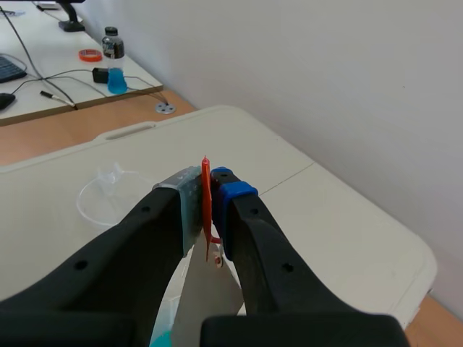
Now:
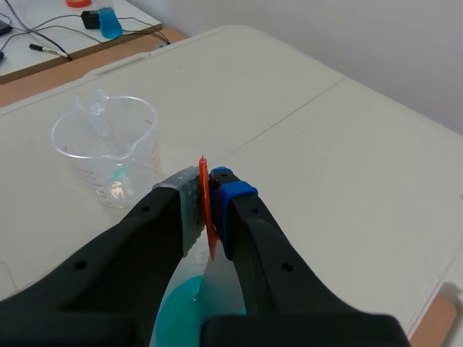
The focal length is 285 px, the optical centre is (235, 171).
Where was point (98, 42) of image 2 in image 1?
[104, 96]
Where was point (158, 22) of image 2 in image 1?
[159, 83]
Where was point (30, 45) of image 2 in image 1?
[41, 92]
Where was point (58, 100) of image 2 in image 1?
[73, 159]
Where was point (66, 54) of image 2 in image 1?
[73, 104]
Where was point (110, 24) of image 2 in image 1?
[117, 82]
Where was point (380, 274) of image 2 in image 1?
hidden
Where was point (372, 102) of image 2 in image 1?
[334, 186]
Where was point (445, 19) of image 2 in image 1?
[392, 128]
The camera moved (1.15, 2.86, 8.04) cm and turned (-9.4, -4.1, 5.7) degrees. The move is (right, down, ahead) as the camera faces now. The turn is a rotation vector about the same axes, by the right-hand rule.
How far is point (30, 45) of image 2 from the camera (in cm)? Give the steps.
Match in image 1: (41, 92)
Lens distortion: small
With the camera's turn undone = (41, 92) rotated by (9.4, 4.1, -5.7) degrees = (51, 63)
Shift in x = 51 − 30 = 21 px
Pixels from centre = 51 − 235 = -184 px
Depth = (focal length × move right − pixels from centre × move ahead) ÷ shift = (285 × 1.15 − (-184) × 8.04) ÷ 21 = (327.75 − (-1479.36)) ÷ 21 = 1807.11 ÷ 21 = 86.1 cm
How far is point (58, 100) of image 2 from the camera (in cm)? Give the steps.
Match in image 1: (73, 159)
Lens distortion: small
With the camera's turn undone = (73, 159) rotated by (9.4, 4.1, -5.7) degrees = (94, 128)
Shift in x = 94 − 58 = 36 px
Pixels from centre = 94 − 235 = -141 px
Depth = (focal length × move right − pixels from centre × move ahead) ÷ shift = (285 × 1.15 − (-141) × 8.04) ÷ 36 = (327.75 − (-1133.64)) ÷ 36 = 1461.39 ÷ 36 = 40.6 cm
